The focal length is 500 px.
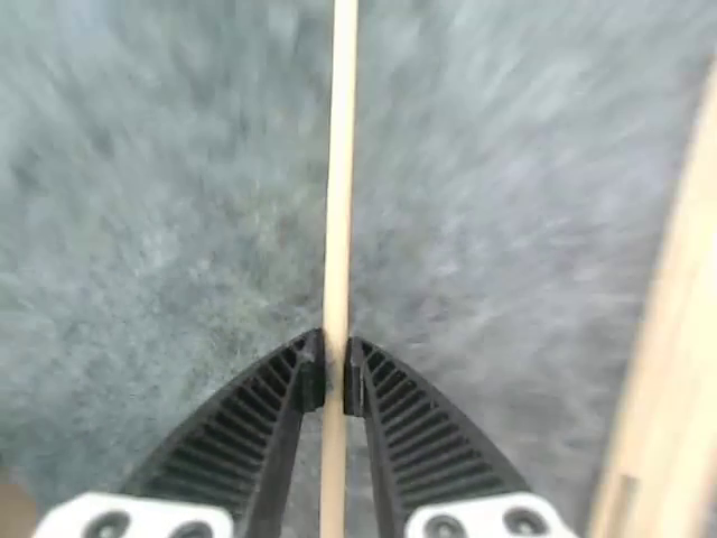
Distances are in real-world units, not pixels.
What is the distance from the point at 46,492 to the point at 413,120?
157 millimetres

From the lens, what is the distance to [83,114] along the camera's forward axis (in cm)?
15.1

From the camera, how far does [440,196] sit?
0.503 feet

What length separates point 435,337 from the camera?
0.153m

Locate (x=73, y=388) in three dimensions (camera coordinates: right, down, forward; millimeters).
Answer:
(-88, 35, 151)

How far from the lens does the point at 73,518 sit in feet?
0.233

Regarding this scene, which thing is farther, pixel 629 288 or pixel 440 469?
pixel 629 288

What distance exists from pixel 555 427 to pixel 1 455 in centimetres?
16.7

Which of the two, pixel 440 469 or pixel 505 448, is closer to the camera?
pixel 440 469

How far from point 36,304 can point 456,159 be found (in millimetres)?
133

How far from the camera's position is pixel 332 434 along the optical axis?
136 mm

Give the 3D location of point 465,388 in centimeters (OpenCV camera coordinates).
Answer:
(2.9, 3.6, 15.3)

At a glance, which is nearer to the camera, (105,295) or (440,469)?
(440,469)

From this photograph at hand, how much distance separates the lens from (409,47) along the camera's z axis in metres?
0.153

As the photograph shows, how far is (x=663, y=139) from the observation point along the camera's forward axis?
155 millimetres

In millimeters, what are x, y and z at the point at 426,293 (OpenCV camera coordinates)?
(17, 7, 153)

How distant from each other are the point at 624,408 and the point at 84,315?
16.5 centimetres

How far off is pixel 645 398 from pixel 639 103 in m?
0.089

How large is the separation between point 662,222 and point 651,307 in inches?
1.04

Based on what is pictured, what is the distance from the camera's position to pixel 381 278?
15.3 cm

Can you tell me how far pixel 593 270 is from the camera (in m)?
0.155
